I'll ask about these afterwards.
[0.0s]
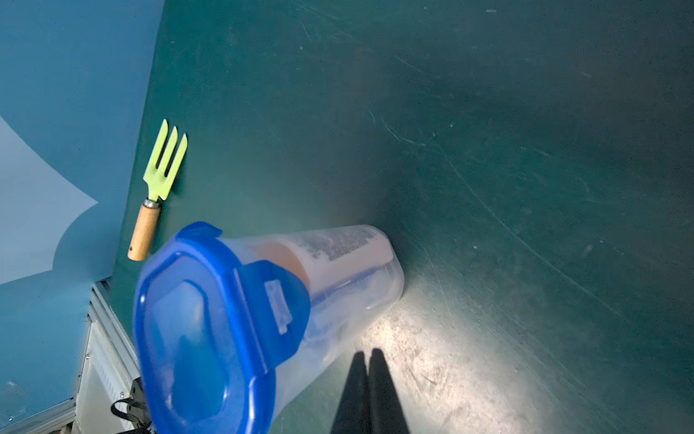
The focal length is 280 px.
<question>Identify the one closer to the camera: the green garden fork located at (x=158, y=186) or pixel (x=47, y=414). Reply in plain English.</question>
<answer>I'd say the green garden fork located at (x=158, y=186).</answer>
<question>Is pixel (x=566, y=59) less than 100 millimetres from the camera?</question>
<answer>No.</answer>
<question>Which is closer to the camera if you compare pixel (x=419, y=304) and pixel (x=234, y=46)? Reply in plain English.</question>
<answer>That's pixel (x=419, y=304).</answer>
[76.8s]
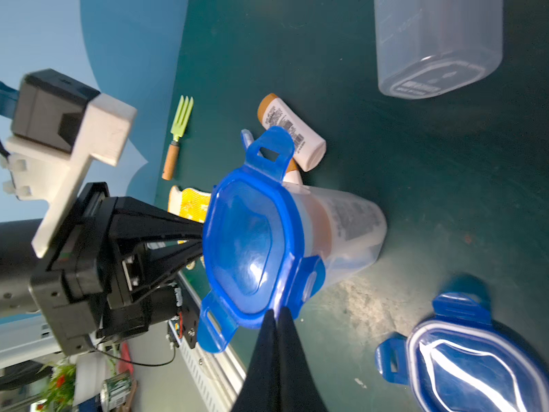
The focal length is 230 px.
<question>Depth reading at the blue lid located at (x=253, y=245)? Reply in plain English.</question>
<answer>134 millimetres or so.</answer>
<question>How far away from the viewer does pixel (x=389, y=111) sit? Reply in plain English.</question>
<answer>Somewhere near 220 millimetres.</answer>
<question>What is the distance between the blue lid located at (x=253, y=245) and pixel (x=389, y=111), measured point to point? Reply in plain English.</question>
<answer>184 millimetres or so.</answer>
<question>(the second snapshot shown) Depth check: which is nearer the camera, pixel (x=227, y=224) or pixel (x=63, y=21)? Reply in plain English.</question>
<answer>Closer: pixel (x=227, y=224)</answer>
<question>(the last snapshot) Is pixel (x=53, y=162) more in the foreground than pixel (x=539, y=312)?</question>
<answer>Yes.</answer>
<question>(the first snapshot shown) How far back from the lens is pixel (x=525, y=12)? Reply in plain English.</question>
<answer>About 168 millimetres from the camera.</answer>
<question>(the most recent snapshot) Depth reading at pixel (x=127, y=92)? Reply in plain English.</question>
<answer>Roughly 565 millimetres.</answer>
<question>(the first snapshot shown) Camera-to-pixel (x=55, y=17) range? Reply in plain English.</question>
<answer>Estimated at 366 millimetres.</answer>
